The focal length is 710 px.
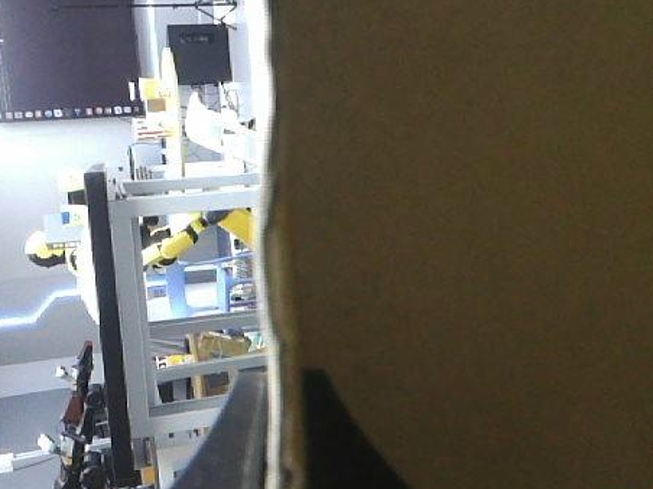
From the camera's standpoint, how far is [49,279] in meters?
5.296

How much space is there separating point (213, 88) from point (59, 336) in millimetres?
2238

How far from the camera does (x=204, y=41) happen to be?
5.367 m

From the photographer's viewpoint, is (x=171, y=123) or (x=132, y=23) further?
(x=132, y=23)

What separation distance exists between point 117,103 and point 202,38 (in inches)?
32.42

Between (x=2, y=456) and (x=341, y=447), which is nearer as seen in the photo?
(x=341, y=447)

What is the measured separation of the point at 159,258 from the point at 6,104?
236.5 cm

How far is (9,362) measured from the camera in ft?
17.220

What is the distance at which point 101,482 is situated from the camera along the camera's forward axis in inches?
78.29

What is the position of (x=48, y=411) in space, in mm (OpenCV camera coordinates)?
(-1954, 1180, 4931)

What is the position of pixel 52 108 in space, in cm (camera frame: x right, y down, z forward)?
(-205.5, -102.3, 524.4)

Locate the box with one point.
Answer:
(513,214)

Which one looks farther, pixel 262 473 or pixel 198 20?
pixel 198 20

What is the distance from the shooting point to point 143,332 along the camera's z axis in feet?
6.165

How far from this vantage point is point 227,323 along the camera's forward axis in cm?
329.6

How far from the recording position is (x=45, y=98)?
17.131 ft

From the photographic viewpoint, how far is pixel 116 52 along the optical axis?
5.380m

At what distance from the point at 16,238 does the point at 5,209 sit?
23.0 cm
